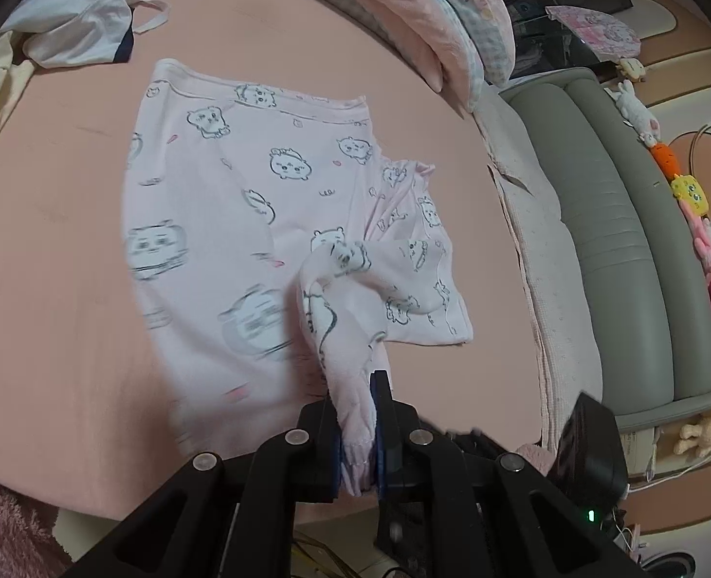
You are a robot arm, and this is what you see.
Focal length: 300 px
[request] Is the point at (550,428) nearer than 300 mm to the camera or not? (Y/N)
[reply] N
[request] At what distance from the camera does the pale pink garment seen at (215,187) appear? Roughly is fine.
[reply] 8 in
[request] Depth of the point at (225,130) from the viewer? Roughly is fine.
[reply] 9 in
